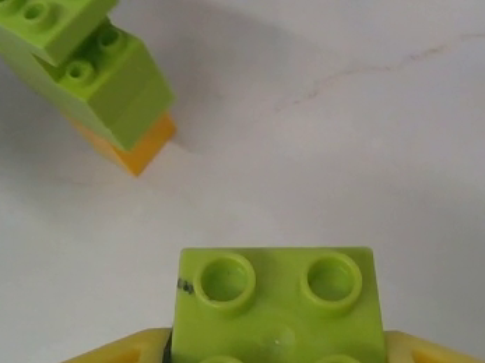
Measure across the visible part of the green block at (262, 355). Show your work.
Actual size ~ 3.1 cm
Opposite edges: (171, 356), (386, 354)
Size in pixels = sqrt((386 - 171)**2 + (356 - 354)**2) = 215 px
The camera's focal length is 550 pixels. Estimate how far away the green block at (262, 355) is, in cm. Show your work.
Depth = focal length * actual size / size in pixels = 550 * 3.1 / 215 = 7.9 cm
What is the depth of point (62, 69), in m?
0.192
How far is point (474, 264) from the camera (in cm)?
21.5
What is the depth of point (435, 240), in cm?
22.3
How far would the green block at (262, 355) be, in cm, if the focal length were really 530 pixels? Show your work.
Depth = focal length * actual size / size in pixels = 530 * 3.1 / 215 = 7.6 cm
